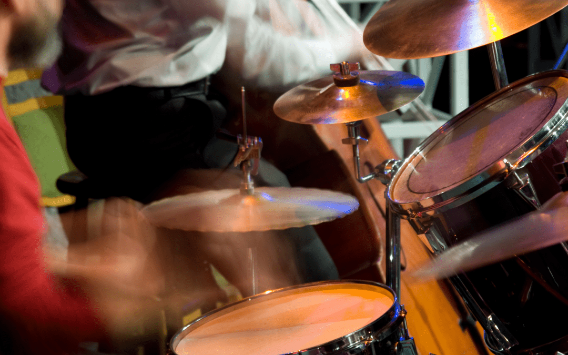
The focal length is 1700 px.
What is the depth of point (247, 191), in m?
2.91
